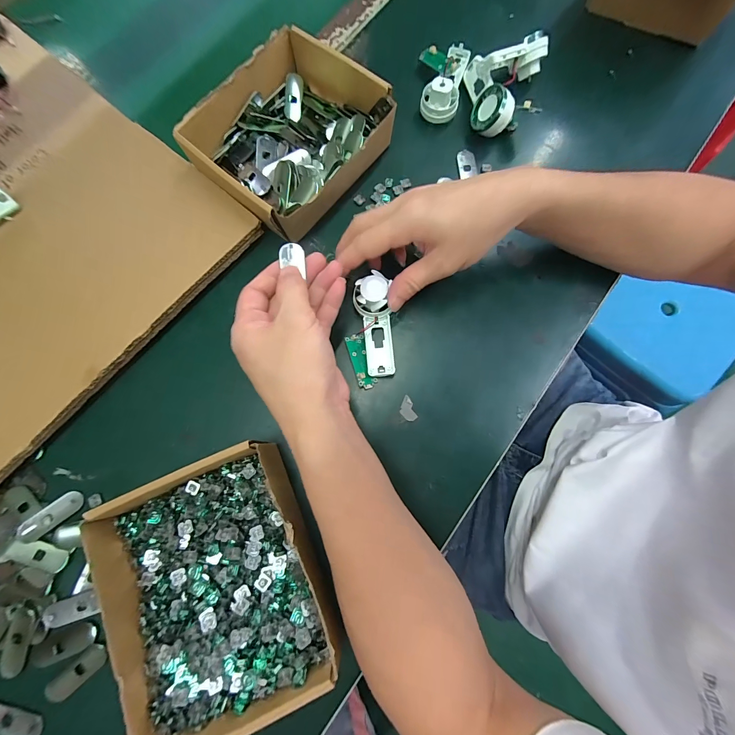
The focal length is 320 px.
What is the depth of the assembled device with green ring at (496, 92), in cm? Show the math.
Edge pixels: (539, 31), (486, 137)
Actual size ≈ 12.4 cm
Size in the image = √((539 − 486)² + (137 − 31)²) = 119 px
Depth = focal length × actual size / size in the image = 320 × 12.4 / 119 = 33.3 cm
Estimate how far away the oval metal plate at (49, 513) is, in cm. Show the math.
Edge pixels: (18, 539), (82, 494)
Actual size ≈ 6.7 cm
Size in the image = √((82 − 18)² + (539 − 494)²) = 78 px
Depth = focal length × actual size / size in the image = 320 × 6.7 / 78 = 27.5 cm
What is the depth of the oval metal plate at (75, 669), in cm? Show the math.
Edge pixels: (47, 700), (105, 647)
Actual size ≈ 6.1 cm
Size in the image = √((105 − 47)² + (700 − 647)²) = 79 px
Depth = focal length × actual size / size in the image = 320 × 6.1 / 79 = 24.7 cm
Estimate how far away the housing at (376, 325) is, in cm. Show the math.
Edge pixels: (371, 270), (377, 379)
Actual size ≈ 10.0 cm
Size in the image = √((377 − 371)² + (379 − 270)²) = 109 px
Depth = focal length × actual size / size in the image = 320 × 10.0 / 109 = 29.4 cm
